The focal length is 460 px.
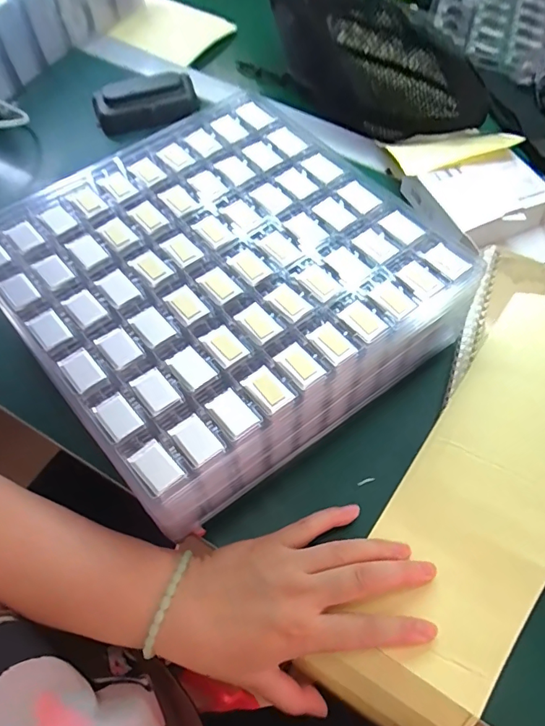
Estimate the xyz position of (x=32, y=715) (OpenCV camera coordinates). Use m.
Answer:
(-0.119, 0.174, 0.201)

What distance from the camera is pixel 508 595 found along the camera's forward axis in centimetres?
26.1

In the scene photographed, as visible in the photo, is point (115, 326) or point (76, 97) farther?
point (76, 97)

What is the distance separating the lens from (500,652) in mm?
246

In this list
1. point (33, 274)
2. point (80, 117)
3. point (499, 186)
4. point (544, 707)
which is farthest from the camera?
point (80, 117)

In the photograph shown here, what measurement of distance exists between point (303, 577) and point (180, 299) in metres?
0.200

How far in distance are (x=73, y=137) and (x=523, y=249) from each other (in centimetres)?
47.6

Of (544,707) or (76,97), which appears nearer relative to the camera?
(544,707)

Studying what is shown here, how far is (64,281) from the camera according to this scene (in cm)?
34.2

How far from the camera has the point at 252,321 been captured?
31.4 centimetres

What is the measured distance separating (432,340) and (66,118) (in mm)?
466

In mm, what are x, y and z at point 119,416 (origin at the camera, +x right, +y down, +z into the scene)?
(-90, 35, 277)

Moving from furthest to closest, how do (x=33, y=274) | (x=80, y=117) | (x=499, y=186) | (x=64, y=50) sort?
(x=64, y=50), (x=80, y=117), (x=499, y=186), (x=33, y=274)

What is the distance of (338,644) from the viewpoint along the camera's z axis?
0.247 m

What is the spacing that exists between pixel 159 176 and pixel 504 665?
0.423 meters

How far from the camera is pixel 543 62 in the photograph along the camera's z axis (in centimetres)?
57.9

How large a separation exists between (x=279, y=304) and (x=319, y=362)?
0.167 ft

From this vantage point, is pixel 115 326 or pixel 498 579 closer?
pixel 498 579

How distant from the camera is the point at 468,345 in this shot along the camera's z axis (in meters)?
0.380

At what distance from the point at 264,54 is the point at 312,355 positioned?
551 millimetres

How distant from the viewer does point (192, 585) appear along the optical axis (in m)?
0.259

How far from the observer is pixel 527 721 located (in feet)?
0.740

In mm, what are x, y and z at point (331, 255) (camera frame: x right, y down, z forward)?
(43, -69, 346)
